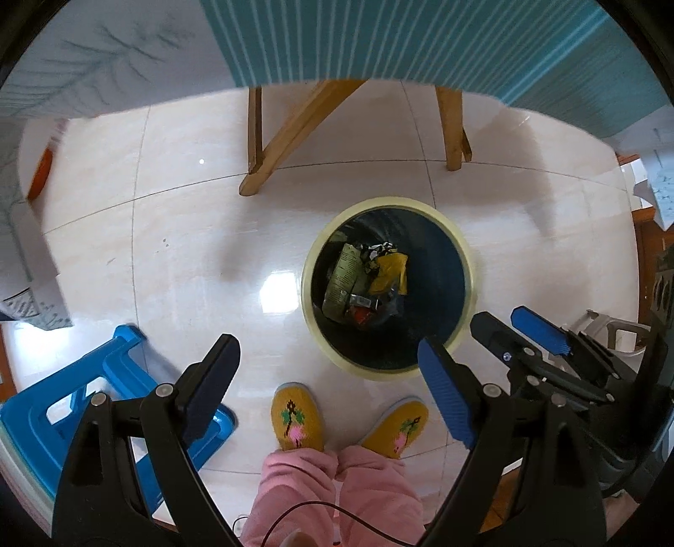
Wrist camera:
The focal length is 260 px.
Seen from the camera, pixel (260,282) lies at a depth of 0.599 meters.
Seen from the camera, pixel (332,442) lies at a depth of 0.582 meters.
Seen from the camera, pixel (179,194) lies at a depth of 0.601 meters.
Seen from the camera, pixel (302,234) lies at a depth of 0.609 meters.
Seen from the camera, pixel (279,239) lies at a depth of 0.606 meters.
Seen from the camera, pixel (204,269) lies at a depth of 0.594 meters.
